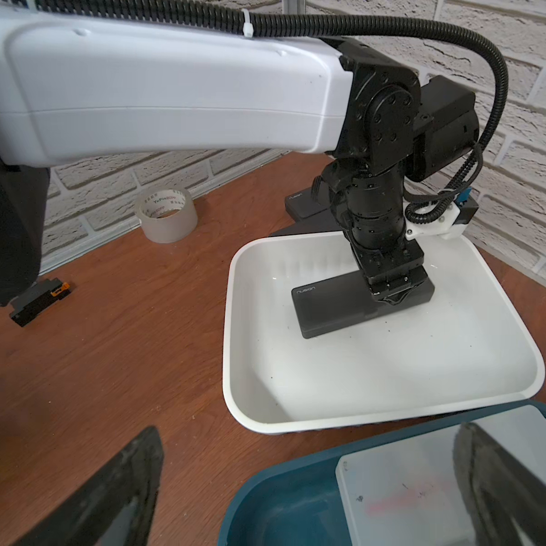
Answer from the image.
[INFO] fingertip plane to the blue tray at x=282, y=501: 4.5 inches
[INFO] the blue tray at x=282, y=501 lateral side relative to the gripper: left
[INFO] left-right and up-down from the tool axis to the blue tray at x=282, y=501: left by 1.2 inches / down by 9.5 inches
